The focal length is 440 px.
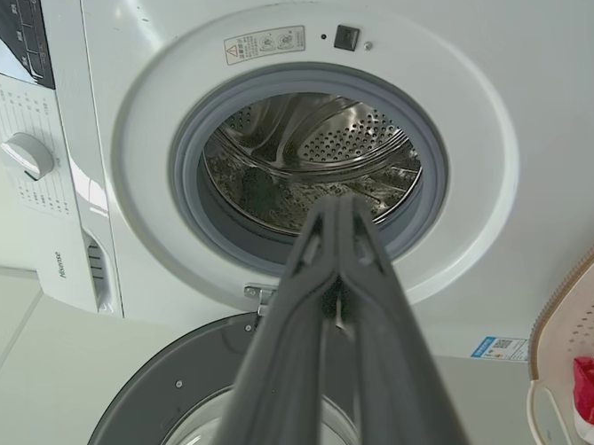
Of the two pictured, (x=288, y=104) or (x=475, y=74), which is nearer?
(x=475, y=74)

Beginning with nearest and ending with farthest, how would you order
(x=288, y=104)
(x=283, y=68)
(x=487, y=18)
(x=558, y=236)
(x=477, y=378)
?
(x=487, y=18)
(x=283, y=68)
(x=558, y=236)
(x=288, y=104)
(x=477, y=378)

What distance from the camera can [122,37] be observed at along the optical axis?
40.8 cm

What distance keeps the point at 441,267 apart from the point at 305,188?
0.415 m

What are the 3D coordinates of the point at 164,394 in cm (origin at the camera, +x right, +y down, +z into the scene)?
(-17.4, 22.5, 61.3)

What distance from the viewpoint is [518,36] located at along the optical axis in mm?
381

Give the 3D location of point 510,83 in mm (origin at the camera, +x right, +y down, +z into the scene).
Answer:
(214, -140, 414)

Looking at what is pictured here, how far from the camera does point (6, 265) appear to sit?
1.510m

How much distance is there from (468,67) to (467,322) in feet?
1.414

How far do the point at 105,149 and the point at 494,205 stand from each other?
1.542 feet

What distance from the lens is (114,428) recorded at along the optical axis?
23.52 inches

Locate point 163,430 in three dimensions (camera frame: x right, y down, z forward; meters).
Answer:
(-0.170, 0.266, 0.600)

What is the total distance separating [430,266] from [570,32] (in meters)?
0.357

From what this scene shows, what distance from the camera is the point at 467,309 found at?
2.203 ft

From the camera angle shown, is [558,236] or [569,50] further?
[558,236]

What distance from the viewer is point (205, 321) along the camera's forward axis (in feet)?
2.342

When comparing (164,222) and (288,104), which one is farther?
(288,104)

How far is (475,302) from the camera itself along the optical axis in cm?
66.1

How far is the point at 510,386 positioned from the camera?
0.893m

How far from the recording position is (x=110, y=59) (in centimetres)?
42.5

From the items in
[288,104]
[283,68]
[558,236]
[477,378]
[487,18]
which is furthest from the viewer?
[477,378]

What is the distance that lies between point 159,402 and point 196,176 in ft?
0.990

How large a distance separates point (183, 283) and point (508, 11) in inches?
21.04
